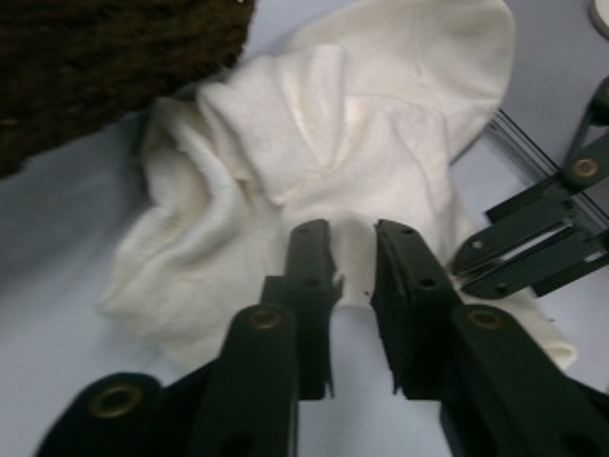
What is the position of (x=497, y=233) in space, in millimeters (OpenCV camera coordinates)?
(58, 1, 123)

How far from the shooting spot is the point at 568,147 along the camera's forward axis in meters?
0.190

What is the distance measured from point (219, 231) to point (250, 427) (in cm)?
5.3

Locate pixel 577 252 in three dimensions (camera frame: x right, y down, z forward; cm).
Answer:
(7.7, 0.7, 11.4)

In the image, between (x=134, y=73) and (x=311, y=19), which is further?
(x=311, y=19)

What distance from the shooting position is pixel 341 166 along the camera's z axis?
0.106 meters

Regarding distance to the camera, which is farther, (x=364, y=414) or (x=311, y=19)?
(x=311, y=19)

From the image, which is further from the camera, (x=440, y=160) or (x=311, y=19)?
(x=311, y=19)

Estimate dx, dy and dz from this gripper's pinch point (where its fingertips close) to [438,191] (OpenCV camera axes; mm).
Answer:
(28, -18, 8)

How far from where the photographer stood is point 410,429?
12.5cm

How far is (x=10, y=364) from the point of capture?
0.100m

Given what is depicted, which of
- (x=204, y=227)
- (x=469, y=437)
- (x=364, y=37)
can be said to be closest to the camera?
(x=469, y=437)

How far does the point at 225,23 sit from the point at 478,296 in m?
0.113

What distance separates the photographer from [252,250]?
0.099m

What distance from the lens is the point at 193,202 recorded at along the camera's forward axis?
100 millimetres

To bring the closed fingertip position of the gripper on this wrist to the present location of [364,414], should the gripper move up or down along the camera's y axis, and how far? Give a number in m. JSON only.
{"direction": "down", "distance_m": 0.048}

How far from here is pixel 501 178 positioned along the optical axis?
6.72 inches

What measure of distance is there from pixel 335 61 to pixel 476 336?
7.9 centimetres

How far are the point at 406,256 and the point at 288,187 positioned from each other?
3.5 cm

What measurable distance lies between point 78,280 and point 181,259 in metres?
0.040

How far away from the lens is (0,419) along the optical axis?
9.6 cm

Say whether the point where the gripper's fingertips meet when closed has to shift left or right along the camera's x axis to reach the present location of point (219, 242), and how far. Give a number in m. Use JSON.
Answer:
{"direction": "left", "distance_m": 0.031}

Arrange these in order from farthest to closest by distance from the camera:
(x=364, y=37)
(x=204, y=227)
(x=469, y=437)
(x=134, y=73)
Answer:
(x=364, y=37) > (x=134, y=73) > (x=204, y=227) > (x=469, y=437)

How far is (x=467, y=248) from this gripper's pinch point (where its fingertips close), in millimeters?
40

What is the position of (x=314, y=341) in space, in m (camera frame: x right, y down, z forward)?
(0.002, 0.020, 0.072)

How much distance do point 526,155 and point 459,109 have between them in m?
0.057

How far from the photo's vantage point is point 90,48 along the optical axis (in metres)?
0.098
